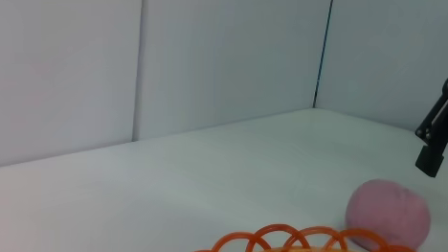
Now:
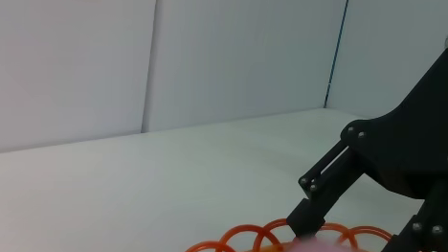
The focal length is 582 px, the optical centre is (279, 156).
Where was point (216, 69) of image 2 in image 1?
[204, 74]
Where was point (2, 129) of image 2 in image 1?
out of view
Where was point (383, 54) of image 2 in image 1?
[369, 51]
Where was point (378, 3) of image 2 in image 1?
[363, 1]
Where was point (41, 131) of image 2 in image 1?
[33, 145]
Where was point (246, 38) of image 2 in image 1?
[233, 43]
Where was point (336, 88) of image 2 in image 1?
[325, 87]
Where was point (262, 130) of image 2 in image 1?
[253, 133]
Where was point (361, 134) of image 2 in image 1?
moved
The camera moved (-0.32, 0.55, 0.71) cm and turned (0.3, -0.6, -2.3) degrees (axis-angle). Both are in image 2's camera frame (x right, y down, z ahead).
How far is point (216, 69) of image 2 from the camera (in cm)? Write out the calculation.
Match in image 1: (204, 74)
Lens distortion: small
Without the rotation = (204, 74) rotated by (-0.3, 0.6, 2.3) degrees = (214, 74)
Disparity in y = 74 - 69 = 5 px, too small to triangulate
Estimated depth ~ 68.2 cm
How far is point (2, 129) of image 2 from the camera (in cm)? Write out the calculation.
Match in image 1: out of view, so can't triangulate
Estimated depth ~ 48.0 cm
